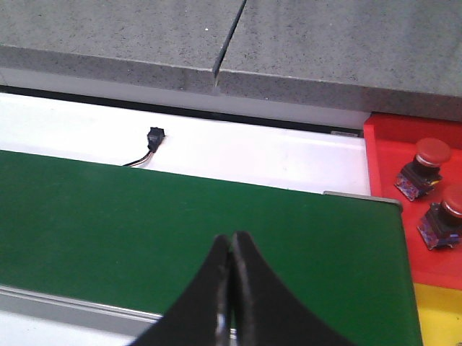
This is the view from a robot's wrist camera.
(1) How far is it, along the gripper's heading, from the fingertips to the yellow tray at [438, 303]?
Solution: 0.186 m
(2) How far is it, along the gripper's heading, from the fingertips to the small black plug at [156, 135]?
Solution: 0.403 m
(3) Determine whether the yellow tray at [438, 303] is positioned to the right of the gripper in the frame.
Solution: yes
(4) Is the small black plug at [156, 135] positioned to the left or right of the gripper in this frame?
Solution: left
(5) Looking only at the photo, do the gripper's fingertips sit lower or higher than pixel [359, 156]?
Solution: lower
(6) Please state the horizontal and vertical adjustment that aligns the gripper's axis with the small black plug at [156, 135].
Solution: left: 0.112 m, down: 0.071 m
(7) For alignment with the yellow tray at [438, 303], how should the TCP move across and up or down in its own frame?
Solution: right: 0.202 m, down: 0.180 m
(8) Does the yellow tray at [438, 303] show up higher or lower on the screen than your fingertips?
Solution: lower
